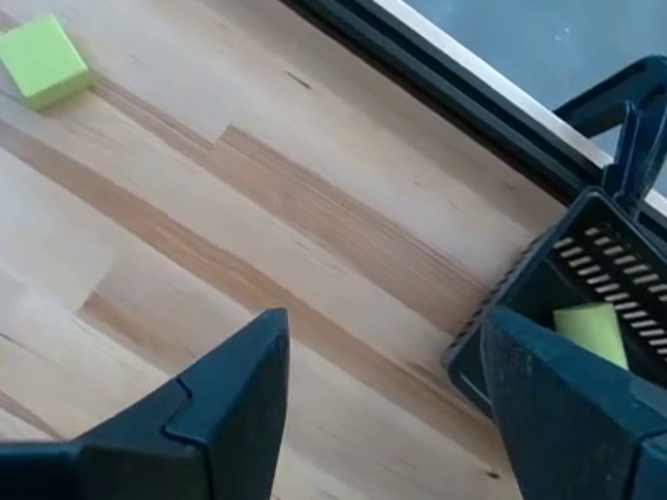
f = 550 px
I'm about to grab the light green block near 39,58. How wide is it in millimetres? 29 mm.
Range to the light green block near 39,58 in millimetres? 240 mm.
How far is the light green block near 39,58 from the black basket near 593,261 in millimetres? 278 mm.
